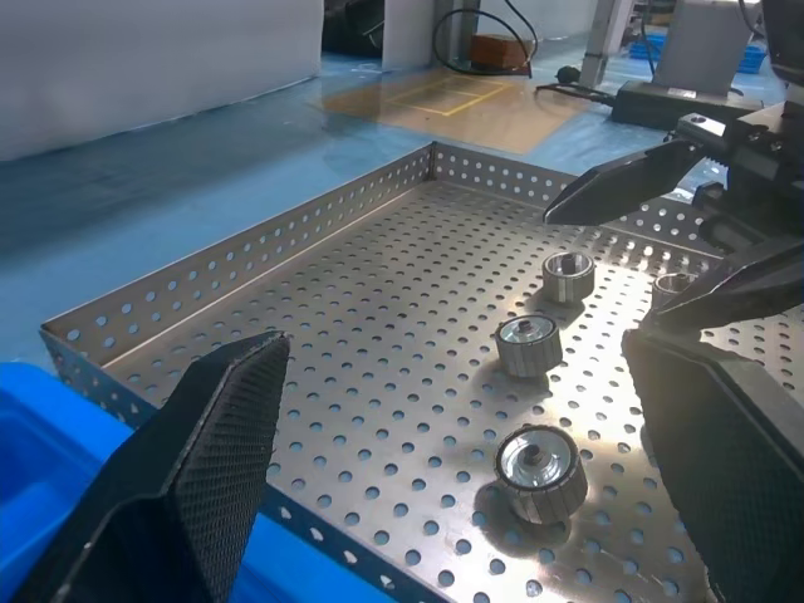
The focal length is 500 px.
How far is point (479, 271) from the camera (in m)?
0.37
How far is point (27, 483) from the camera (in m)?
0.18
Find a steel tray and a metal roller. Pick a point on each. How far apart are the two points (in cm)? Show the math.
Steel tray: pixel (392, 277), depth ~ 36.3 cm
Metal roller: pixel (540, 470), depth ~ 19.6 cm
Difference across the image ~ 10.6 cm
Depth difference = 36.3 - 19.6 = 16.7 cm
Distance = sqrt(difference across the image**2 + depth difference**2) = sqrt(10.6**2 + 16.7**2) = 19.8 cm
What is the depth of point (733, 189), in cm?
21.1
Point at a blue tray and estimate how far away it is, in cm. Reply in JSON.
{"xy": [57, 436], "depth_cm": 16.5}
